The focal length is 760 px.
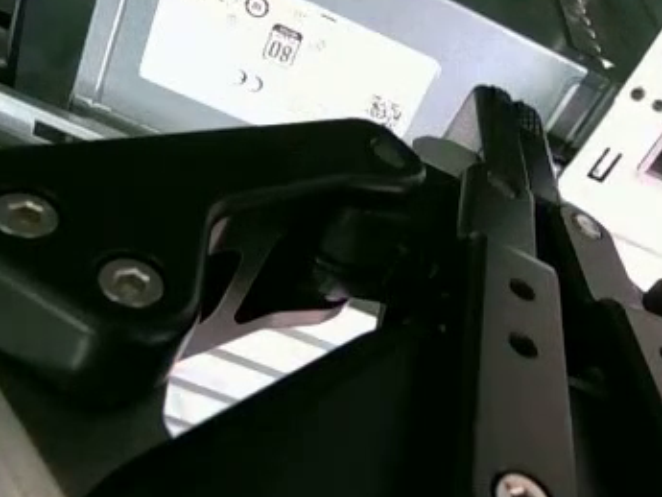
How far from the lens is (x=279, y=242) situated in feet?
0.348

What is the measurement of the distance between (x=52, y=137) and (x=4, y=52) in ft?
0.090

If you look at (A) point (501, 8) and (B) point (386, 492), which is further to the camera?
(A) point (501, 8)

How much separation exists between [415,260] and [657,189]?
330 mm

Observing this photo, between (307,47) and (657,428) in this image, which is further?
(307,47)

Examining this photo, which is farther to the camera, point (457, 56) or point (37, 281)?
point (457, 56)

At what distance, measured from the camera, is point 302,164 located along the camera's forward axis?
0.343ft

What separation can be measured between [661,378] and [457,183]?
50 mm

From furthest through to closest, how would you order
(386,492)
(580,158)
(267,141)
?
(580,158), (267,141), (386,492)

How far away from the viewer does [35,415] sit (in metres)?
0.076

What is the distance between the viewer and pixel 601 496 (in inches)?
3.04

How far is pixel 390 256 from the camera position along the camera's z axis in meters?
0.114

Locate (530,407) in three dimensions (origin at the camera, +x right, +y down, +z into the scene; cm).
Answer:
(2.0, 1.6, 7.5)

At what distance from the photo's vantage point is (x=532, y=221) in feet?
0.372

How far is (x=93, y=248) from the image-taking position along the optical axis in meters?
0.080

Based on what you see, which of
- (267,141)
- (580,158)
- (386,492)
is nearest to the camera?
(386,492)

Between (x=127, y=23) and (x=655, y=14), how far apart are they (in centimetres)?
15.6

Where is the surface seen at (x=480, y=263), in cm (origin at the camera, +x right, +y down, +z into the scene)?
(1.9, 0.2, 9.4)

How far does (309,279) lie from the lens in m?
0.113

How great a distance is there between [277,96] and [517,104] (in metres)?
0.088

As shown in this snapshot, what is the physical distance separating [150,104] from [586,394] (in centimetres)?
17.4

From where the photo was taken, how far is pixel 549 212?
0.403 ft

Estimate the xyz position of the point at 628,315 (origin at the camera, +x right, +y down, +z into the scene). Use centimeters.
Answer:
(3.9, 0.9, 9.6)
